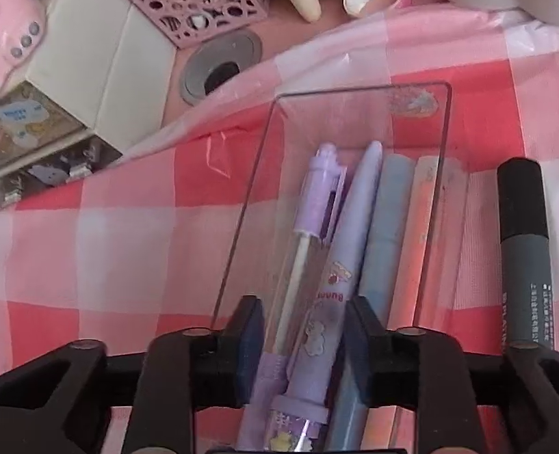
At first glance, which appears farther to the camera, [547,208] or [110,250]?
[110,250]

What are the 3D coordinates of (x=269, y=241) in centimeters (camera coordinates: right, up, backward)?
(-0.5, -0.6, -22.8)

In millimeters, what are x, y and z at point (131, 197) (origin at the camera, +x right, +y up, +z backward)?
(-76, 15, -256)

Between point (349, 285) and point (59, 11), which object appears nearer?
point (349, 285)

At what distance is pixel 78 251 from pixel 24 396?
198 mm

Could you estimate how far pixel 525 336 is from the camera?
0.146 metres

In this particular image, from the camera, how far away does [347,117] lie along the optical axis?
205 mm

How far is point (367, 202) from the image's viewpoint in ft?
0.648

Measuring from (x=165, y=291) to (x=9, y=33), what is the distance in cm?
14.7

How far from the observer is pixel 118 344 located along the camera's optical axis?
0.243 m

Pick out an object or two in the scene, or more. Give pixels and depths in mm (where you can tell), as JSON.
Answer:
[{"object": "clear plastic box", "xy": [421, 99]}, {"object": "grey marker", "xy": [527, 249], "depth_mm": 156}]

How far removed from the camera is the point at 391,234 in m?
0.184

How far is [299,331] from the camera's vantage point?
0.640 ft

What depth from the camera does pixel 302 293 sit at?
0.665ft

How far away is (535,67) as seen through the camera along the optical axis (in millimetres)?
191

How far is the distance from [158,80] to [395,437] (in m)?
0.244

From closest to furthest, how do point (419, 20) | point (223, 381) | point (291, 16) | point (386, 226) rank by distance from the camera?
1. point (223, 381)
2. point (386, 226)
3. point (419, 20)
4. point (291, 16)

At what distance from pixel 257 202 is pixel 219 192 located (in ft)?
0.073
